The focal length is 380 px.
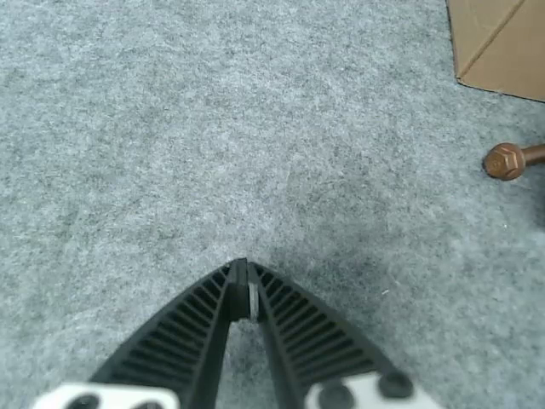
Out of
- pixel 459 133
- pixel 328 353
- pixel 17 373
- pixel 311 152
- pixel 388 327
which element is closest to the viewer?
pixel 328 353

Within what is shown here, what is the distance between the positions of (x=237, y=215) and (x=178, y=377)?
10.4 cm

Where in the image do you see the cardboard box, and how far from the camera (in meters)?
(498, 43), 0.214 meters

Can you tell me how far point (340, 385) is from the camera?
2.92 inches

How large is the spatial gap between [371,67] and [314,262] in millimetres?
130

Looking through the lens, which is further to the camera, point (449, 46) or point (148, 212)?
point (449, 46)

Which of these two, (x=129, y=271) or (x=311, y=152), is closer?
(x=129, y=271)

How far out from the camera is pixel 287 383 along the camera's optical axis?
82 mm

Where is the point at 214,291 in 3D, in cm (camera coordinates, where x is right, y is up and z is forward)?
(-1.7, -2.6, 11.4)

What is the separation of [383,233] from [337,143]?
0.053 m

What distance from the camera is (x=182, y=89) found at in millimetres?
205

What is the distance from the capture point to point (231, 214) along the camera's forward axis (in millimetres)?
179

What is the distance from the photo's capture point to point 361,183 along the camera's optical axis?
19.7cm

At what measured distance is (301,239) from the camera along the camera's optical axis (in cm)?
17.9

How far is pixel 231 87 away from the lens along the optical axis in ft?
0.691

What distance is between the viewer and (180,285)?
0.534 ft

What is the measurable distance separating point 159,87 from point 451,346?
0.189 metres

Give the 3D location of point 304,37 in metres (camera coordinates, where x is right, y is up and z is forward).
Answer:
(0.020, 0.102, 0.235)
